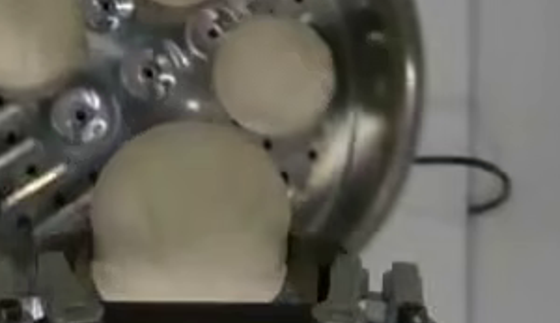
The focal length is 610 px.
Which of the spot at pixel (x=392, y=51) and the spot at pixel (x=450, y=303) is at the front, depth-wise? spot at pixel (x=392, y=51)
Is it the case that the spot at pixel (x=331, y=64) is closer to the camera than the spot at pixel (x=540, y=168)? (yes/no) yes
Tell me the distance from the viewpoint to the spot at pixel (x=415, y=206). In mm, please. 594
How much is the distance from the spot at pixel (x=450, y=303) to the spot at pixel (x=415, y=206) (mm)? 88
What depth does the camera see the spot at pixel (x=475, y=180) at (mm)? 619
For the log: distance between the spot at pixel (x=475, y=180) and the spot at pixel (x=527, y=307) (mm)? 118
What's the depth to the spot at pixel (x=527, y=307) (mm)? 612
